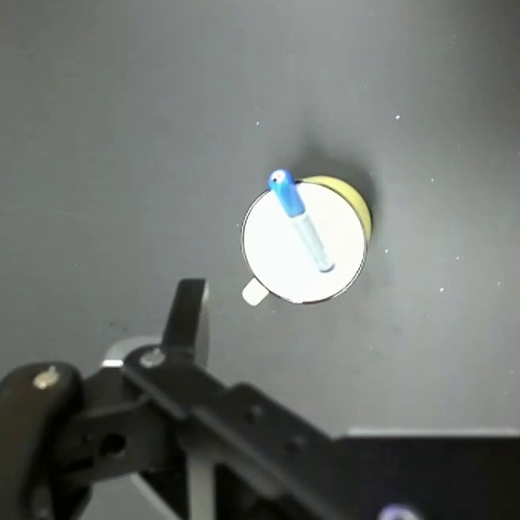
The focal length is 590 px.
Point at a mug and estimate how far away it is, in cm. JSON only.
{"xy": [272, 256], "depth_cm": 46.1}
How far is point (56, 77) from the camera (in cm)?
58.0
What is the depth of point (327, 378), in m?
0.558
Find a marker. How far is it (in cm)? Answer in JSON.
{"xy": [299, 218], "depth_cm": 45.0}
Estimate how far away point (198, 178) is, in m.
0.558
